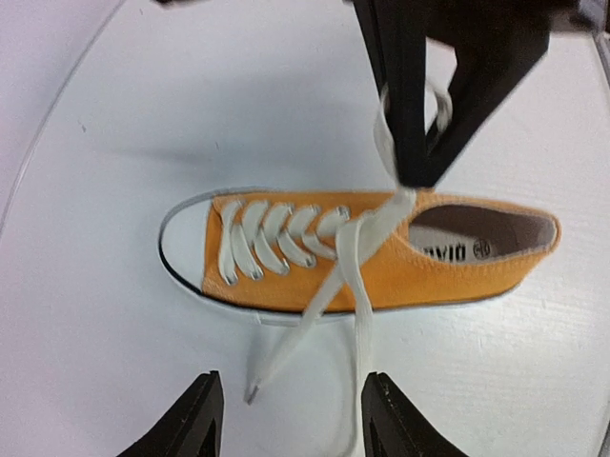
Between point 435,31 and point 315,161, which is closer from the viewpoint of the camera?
point 435,31

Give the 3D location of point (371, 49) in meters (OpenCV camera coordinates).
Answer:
(0.028, -0.066, 0.109)

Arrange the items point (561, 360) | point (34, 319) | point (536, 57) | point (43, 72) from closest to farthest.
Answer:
point (536, 57) → point (561, 360) → point (34, 319) → point (43, 72)

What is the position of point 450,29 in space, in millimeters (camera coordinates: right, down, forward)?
(51, -64, 86)

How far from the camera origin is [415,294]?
16.6 cm

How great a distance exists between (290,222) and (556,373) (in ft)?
0.707

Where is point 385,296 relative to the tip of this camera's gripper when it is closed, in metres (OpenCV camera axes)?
(0.048, -0.011, 0.077)

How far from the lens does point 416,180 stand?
117mm

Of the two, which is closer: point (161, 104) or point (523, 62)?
point (523, 62)

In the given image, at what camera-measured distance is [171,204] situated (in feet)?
0.868

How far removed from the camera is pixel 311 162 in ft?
0.810

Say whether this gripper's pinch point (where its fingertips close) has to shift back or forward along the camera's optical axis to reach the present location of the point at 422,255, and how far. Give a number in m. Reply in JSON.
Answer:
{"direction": "forward", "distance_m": 0.062}

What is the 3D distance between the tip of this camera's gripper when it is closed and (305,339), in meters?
0.120

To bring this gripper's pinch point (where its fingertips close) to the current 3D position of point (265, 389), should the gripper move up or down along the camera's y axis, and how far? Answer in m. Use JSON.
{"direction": "down", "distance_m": 0.064}

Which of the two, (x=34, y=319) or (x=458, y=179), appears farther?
(x=34, y=319)

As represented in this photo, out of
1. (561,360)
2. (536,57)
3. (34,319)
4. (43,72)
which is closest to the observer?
(536,57)

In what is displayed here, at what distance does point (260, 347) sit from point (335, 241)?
10.3 cm

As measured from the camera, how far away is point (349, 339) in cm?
20.3

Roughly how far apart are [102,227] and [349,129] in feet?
0.804

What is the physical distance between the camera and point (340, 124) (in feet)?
0.824

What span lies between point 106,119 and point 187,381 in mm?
299

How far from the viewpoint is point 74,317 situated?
25.7cm

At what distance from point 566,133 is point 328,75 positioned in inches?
8.70

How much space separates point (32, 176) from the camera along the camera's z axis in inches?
13.24

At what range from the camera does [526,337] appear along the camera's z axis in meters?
0.175

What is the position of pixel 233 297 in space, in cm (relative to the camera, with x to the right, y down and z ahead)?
(-3.9, 4.6, 19.4)

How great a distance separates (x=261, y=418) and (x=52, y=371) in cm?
23.4
